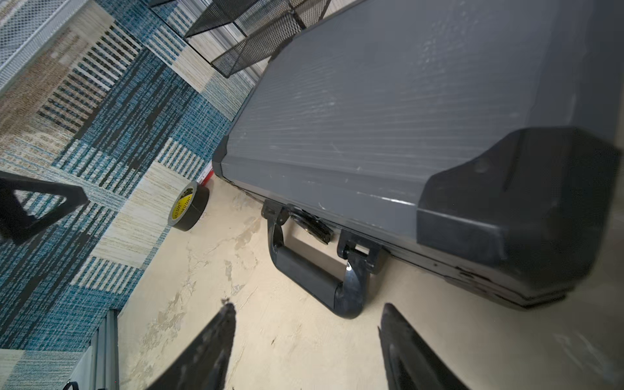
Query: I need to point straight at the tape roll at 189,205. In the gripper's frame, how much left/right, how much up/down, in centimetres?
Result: 25.5 centimetres left / 14.0 centimetres down
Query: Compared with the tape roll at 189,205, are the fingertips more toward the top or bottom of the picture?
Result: bottom
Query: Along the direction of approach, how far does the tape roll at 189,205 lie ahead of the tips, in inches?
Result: around 13.4 inches
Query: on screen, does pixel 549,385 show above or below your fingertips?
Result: below
